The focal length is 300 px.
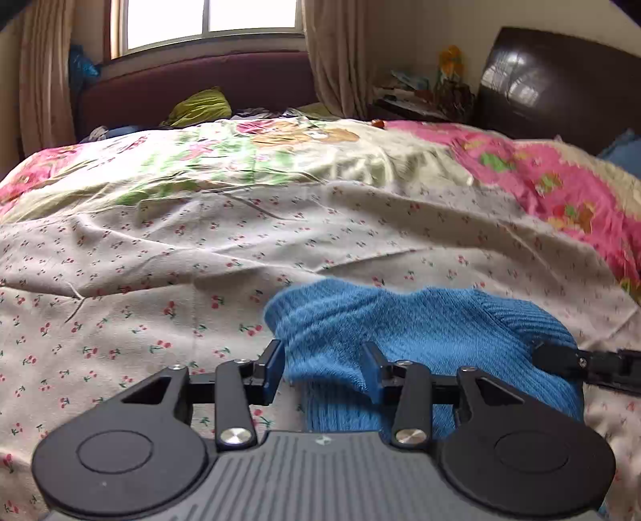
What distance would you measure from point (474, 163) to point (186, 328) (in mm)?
696

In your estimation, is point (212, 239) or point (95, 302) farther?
point (212, 239)

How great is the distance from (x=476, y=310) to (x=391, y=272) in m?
0.13

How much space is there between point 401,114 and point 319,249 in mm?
1301

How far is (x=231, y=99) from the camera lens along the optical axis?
61.64 inches

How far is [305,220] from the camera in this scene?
1.251 ft

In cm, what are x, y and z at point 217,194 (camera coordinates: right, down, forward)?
(-15.0, -11.9, 39.5)

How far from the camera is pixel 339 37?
4.444 ft

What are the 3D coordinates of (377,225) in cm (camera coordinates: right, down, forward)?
(7.2, -7.0, 38.5)

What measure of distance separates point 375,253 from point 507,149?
622 mm

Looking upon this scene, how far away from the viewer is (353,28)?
1318 millimetres

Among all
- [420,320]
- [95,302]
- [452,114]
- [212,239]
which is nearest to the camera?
[420,320]

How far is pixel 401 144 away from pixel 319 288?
0.57 metres

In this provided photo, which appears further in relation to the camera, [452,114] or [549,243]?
[452,114]

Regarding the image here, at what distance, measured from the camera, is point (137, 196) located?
0.39 m

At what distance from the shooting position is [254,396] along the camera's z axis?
3.79 inches

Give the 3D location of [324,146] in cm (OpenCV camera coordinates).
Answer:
(0.4, -29.4, 62.0)

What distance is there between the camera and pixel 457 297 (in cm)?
18.9

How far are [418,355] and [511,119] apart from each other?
122.0 cm

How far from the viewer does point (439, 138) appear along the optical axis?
0.76 m

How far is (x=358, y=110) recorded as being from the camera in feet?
5.14

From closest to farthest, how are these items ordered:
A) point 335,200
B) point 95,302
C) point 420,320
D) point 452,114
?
point 420,320
point 95,302
point 335,200
point 452,114

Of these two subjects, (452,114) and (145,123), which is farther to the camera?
(145,123)
